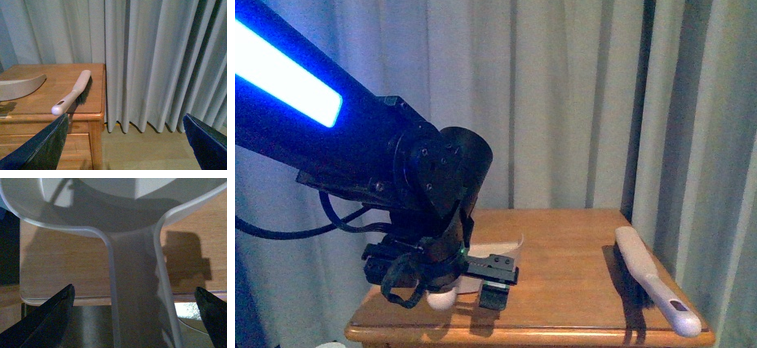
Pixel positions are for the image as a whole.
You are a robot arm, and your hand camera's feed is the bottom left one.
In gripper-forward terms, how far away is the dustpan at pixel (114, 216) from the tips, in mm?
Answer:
83 mm
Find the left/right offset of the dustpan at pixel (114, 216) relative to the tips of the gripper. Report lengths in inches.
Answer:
left 0.6 in
